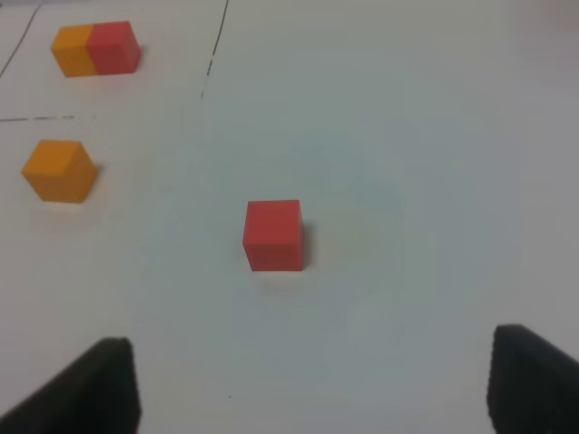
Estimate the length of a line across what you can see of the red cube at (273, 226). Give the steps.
Physical span ≈ 5.4 cm
Endpoints: (273, 201), (273, 270)
Span in the image = 270 − 201 = 69 px
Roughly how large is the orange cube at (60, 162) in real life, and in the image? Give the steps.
Physical span ≈ 5.5 cm
Endpoints: (58, 202), (62, 140)
Span in the image = √((62 − 58)² + (202 − 140)²) = 62 px
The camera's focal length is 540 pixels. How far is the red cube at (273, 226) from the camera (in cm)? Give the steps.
Depth = focal length × physical span ÷ span in the image = 540 × 5.4 ÷ 69 = 42.3 cm
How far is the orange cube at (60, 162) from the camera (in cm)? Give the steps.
Depth = focal length × physical span ÷ span in the image = 540 × 5.5 ÷ 62 = 47.9 cm
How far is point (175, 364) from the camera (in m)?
0.38
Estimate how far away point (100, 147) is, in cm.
53.9
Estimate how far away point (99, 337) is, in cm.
40.3
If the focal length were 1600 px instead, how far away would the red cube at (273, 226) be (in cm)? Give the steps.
Depth = focal length × physical span ÷ span in the image = 1600 × 5.4 ÷ 69 = 125.2 cm
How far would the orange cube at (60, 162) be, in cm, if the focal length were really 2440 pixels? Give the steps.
Depth = focal length × physical span ÷ span in the image = 2440 × 5.5 ÷ 62 = 216.5 cm
